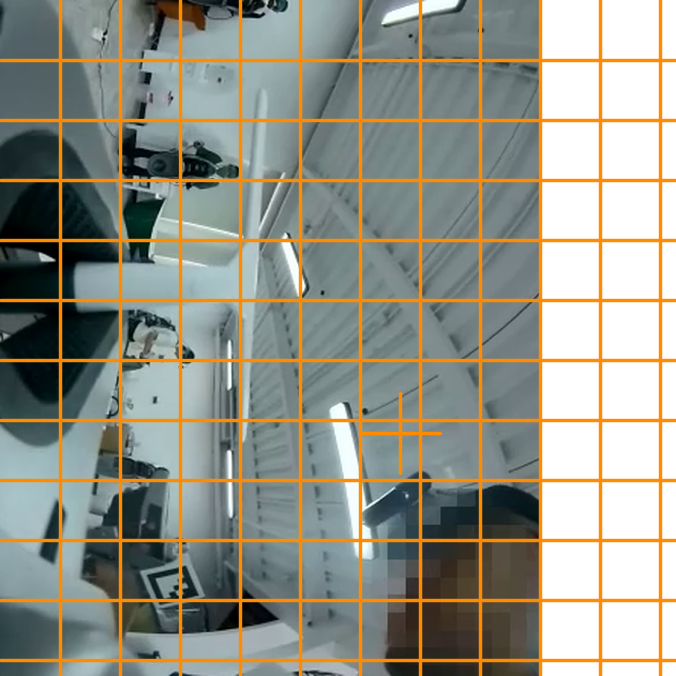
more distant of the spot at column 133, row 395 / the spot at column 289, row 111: the spot at column 133, row 395
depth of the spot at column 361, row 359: 2.0m
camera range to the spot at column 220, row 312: 5.0m
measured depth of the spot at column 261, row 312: 4.5m
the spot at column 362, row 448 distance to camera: 1.9m
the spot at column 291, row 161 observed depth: 2.9m
